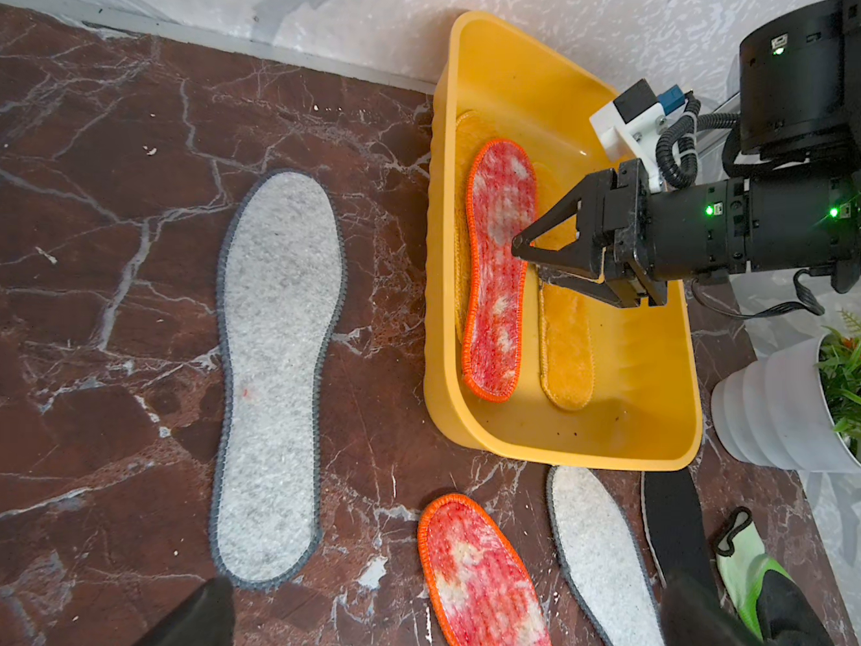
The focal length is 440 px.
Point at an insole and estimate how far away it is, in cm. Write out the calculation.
Position in the image: (481, 588)
Endpoints: (449, 644), (541, 609)
Apparent size = sqrt((541 - 449)^2 + (644 - 609)^2) = 98 px
Real size ≈ 7.1 cm
Depth = focal length * real size / apparent size = 440 * 7.1 / 98 = 31.9 cm
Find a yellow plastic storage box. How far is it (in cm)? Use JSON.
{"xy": [507, 77], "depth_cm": 41.8}
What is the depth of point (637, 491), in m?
0.412
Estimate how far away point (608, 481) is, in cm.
39.7
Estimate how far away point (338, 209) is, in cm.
33.9
